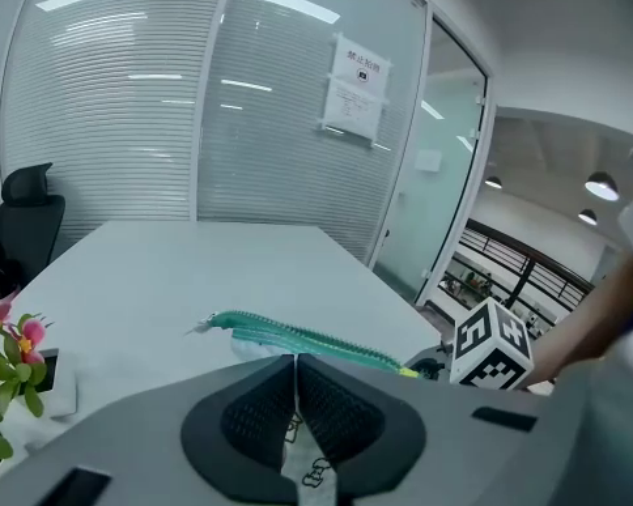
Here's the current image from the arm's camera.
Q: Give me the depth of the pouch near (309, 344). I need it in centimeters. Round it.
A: 13 cm
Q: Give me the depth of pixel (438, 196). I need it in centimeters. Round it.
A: 185 cm
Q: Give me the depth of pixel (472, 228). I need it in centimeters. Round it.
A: 190 cm
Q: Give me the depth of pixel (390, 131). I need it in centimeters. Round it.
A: 100 cm
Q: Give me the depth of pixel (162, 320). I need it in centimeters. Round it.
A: 28 cm
